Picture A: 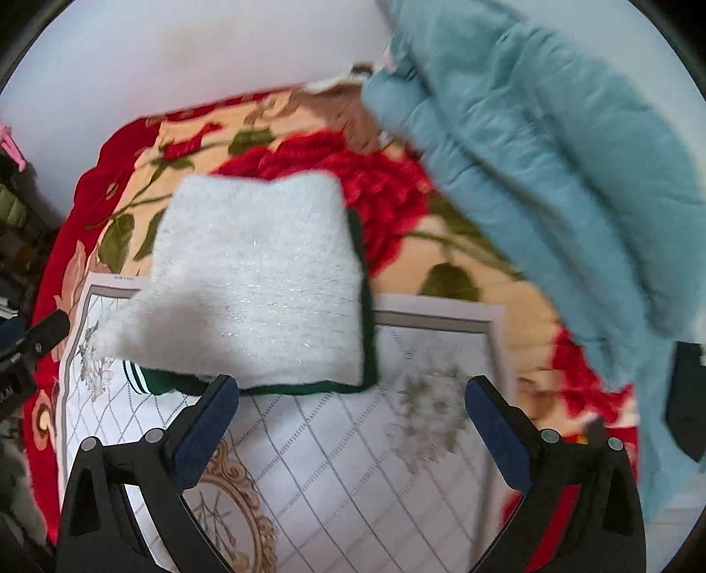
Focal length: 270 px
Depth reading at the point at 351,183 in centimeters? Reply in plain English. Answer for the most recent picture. Relative to the camera, the point at 351,183 sits at a depth of 45.3cm.
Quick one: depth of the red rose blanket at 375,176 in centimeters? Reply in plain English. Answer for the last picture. The red rose blanket at 375,176 appears at a camera distance of 46.4cm.
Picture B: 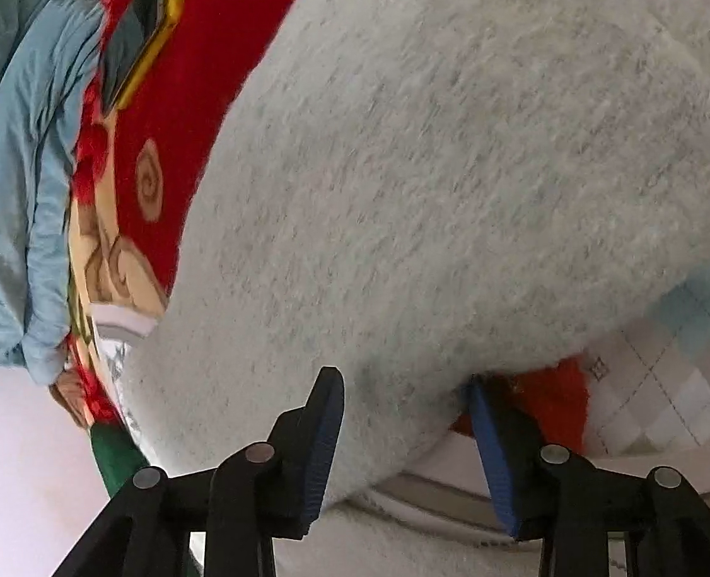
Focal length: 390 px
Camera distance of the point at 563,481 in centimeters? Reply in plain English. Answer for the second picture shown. The camera's distance to the point at 563,481 comes out to 5.9cm.
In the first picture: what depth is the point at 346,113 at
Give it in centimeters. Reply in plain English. The distance between the lens and the point at 346,113 is 48.3cm.
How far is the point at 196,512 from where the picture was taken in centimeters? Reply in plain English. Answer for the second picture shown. The range from the camera to the point at 196,512 is 6.3cm.
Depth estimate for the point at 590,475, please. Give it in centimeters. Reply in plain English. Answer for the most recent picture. The estimated depth of the point at 590,475 from the camera is 5.8cm.
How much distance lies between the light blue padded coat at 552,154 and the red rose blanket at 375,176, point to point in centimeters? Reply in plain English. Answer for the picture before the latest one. Going straight from the light blue padded coat at 552,154 to the red rose blanket at 375,176 covers 31.9cm.
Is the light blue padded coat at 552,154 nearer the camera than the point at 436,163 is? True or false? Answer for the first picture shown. true
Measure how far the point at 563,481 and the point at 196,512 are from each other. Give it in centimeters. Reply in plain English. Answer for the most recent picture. The point at 563,481 and the point at 196,512 sit about 7.1cm from each other.
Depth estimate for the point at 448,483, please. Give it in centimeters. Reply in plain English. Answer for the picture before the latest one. The point at 448,483 has a depth from the camera of 28.3cm.
